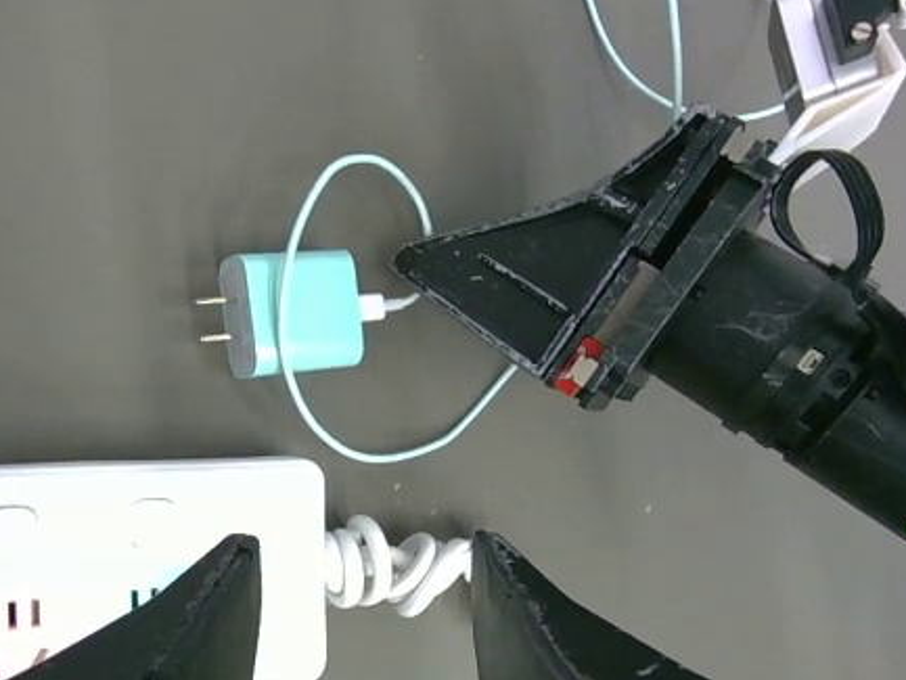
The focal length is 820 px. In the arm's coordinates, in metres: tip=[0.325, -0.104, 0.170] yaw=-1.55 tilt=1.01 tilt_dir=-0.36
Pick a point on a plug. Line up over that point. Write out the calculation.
Plug: pixel (327, 312)
Where the gripper would land: (168, 521)
Offset right in the picture ≈ 0.056 m
Offset up in the picture ≈ 0.071 m
Picture right, in the arm's axes = (cos(yaw), sin(yaw)) = (cos(-1.55), sin(-1.55)) = (0.021, -1.000)
Picture up, in the arm's axes = (-sin(yaw), cos(yaw)) = (1.000, 0.021)
Move = offset right × picture right + offset up × picture up = 0.056 × (0.021, -1.000) + 0.071 × (1.000, 0.021) = (0.072, -0.055) m
Goal = tip + move = (0.325, -0.104) + (0.072, -0.055) = (0.397, -0.159) m
Length of the move = √(0.072² + (-0.055)²) = 0.091 m
Lined up before the move (within 0.02 m)? 0.091 ≥ 0.02, so no
